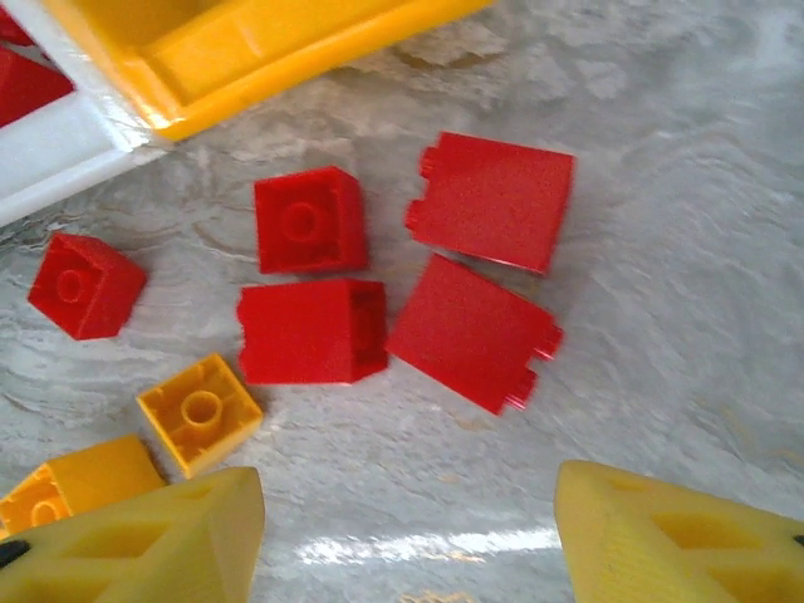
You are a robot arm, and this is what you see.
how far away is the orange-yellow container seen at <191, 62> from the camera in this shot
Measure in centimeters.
Relative to the camera, the orange-yellow container seen at <191, 62> sits at a depth of 14.9 centimeters.
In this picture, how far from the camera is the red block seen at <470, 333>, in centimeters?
The distance between the lens and the red block seen at <470, 333> is 13.5 centimeters.
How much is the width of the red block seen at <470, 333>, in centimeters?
The estimated width of the red block seen at <470, 333> is 3.7 centimeters.
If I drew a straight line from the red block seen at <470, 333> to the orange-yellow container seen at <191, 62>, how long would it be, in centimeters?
The orange-yellow container seen at <191, 62> lies at a distance from the red block seen at <470, 333> of about 11.8 centimeters.
